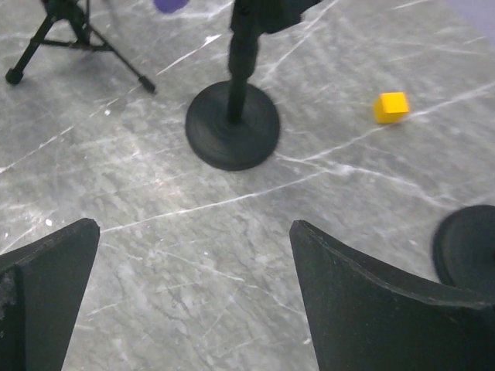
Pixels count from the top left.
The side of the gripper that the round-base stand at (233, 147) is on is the right.
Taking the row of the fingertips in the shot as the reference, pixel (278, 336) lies below it.
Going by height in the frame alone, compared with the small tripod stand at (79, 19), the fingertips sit lower.
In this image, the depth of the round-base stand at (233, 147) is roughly 0.368 meters.
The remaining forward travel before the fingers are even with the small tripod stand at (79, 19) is 0.281 meters.
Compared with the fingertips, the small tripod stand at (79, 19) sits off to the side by 0.130 meters left.
